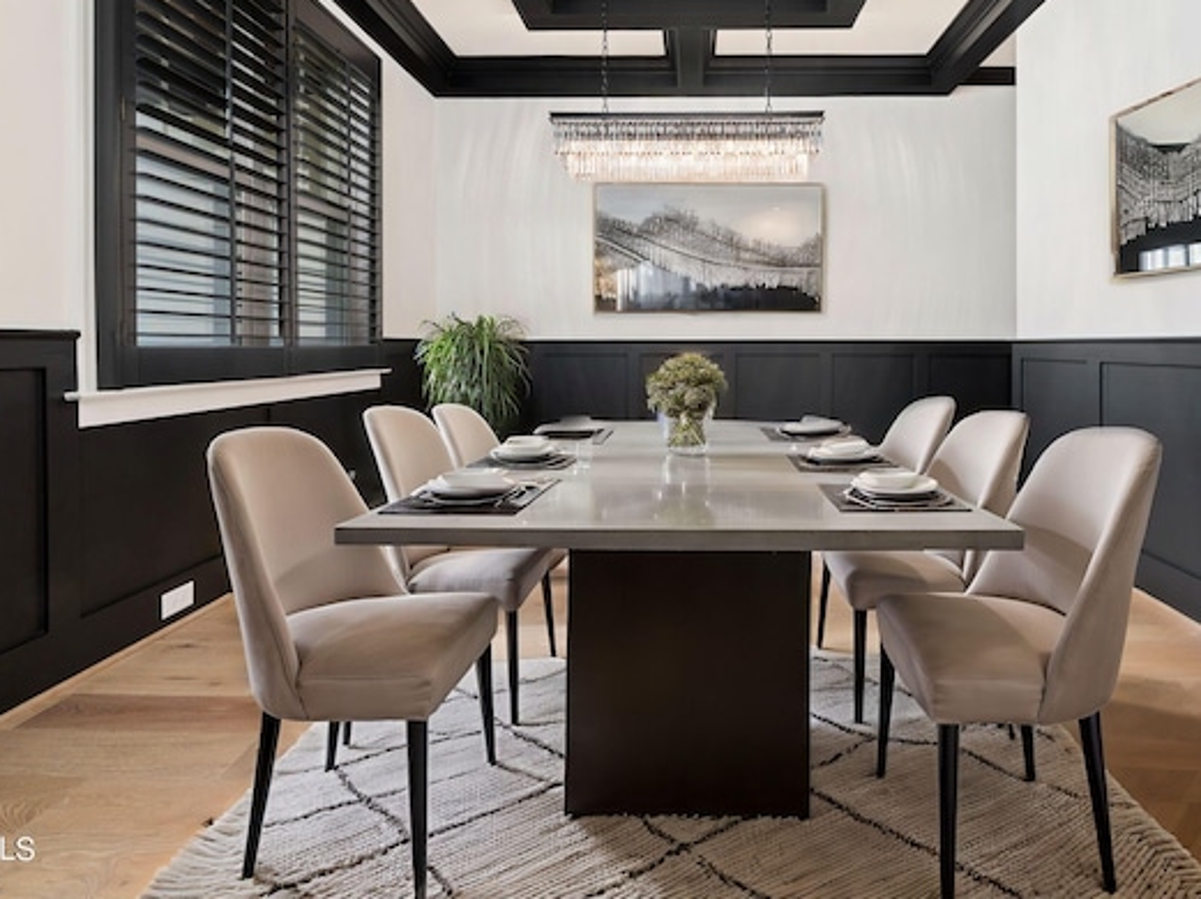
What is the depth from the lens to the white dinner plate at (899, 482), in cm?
195.2
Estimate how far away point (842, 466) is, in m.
2.516
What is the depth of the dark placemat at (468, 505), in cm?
186.2
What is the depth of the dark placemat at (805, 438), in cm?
328.7
